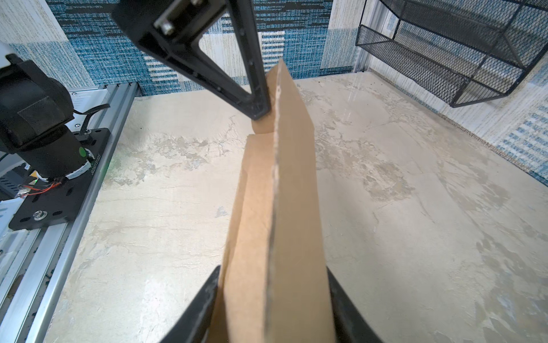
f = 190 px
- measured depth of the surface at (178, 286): 214mm
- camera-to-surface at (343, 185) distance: 314mm
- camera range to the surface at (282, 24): 550mm
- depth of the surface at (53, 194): 279mm
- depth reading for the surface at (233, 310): 64mm
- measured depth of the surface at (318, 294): 66mm
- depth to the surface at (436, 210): 286mm
